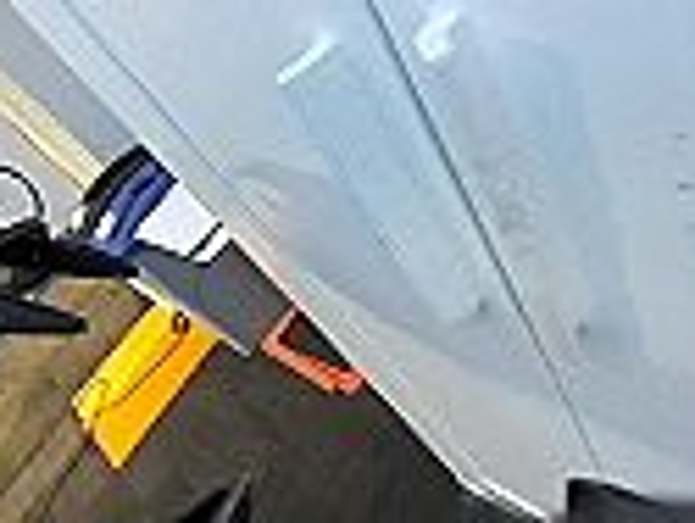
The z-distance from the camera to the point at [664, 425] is 12.9 inches.
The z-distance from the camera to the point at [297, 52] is 9.7 inches.
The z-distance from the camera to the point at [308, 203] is 15.4 inches.
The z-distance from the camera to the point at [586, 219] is 8.8 inches.
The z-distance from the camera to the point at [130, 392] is 76.4 inches.
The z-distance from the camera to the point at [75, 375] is 89.4 inches.
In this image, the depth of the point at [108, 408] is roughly 77.2 inches.
